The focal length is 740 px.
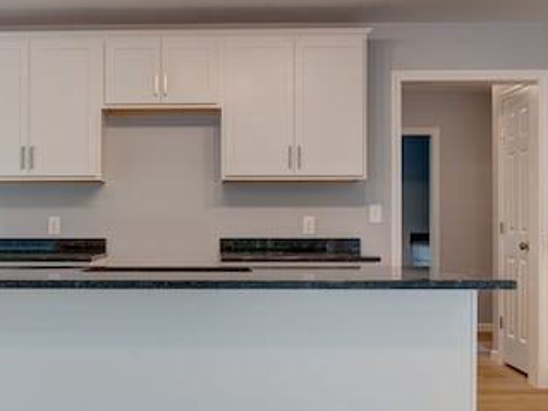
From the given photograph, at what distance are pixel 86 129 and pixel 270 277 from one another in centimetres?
241

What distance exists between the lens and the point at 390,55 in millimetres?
4814

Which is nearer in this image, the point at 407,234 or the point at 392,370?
the point at 392,370

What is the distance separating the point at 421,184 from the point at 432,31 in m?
3.85

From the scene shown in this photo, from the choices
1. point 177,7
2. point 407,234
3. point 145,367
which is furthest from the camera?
point 407,234

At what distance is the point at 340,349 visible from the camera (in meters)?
2.52

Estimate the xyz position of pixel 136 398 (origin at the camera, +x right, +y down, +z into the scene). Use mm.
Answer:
(-467, 655, 2464)

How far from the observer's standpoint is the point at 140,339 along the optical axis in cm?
247

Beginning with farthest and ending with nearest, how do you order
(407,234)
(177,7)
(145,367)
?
(407,234) → (177,7) → (145,367)

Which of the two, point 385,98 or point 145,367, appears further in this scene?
point 385,98

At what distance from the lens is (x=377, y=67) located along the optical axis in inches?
189

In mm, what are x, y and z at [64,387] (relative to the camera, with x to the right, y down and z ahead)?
(-713, 622, 2443)

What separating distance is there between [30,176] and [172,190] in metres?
0.91

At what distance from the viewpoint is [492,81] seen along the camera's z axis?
4914 mm

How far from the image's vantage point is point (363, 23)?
4.76 metres

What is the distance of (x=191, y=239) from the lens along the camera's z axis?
4735 mm

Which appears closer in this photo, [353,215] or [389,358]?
[389,358]

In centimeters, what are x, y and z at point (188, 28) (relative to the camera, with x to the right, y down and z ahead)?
(-52, -106, 448)

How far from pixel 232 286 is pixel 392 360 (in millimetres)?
660

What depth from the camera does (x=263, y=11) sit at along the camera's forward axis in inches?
175

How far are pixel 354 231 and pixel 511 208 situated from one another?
1368mm

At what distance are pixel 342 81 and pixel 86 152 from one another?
62.4 inches

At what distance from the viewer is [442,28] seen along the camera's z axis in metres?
4.85
